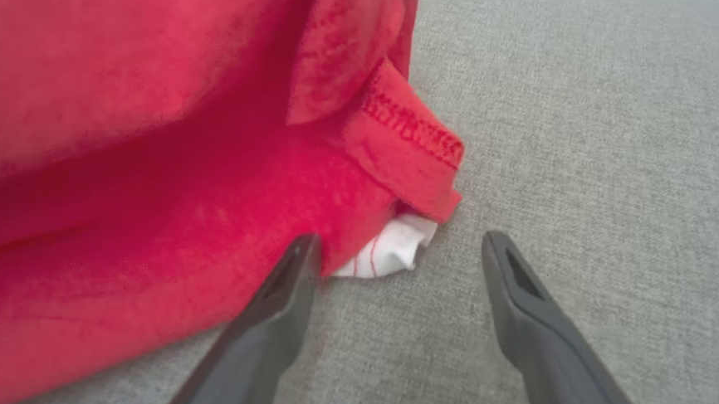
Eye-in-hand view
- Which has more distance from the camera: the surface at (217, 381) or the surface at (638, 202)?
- In this photo, of the surface at (638, 202) and the surface at (217, 381), the more distant one is the surface at (638, 202).
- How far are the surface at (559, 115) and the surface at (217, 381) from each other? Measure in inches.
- The straight-line distance between the surface at (559, 115) and the surface at (217, 381) is 5.7 inches.
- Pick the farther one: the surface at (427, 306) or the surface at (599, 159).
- Of the surface at (427, 306) and the surface at (599, 159), the camera is farther from the surface at (599, 159).
